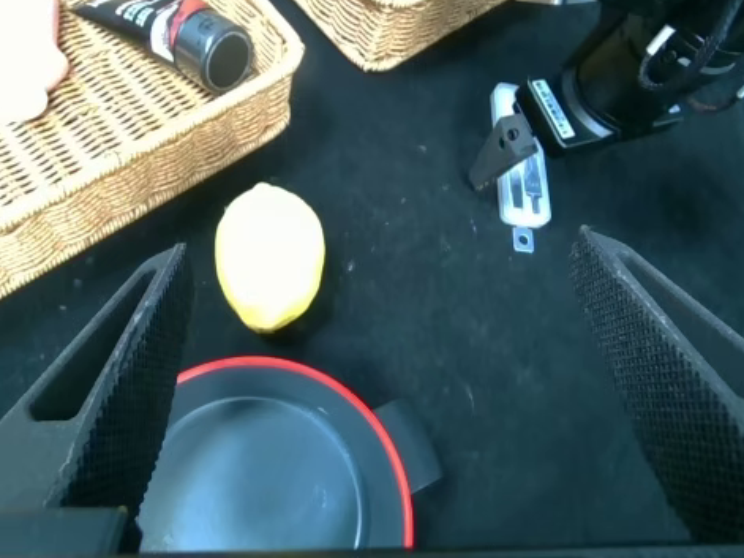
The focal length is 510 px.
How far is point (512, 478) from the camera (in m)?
0.310
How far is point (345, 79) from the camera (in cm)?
40.6
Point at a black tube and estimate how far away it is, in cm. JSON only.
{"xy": [163, 18], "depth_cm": 33.5}
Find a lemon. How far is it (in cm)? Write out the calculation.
Pixel: (267, 242)
Opposite edges: (270, 185), (270, 331)
Size in the image = 331 - 185 = 146 px
Actual size ≈ 8.4 cm
Distance from the camera = focal length · actual size / size in the image = 510 · 8.4 / 146 = 29.3 cm
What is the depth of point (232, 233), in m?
0.286
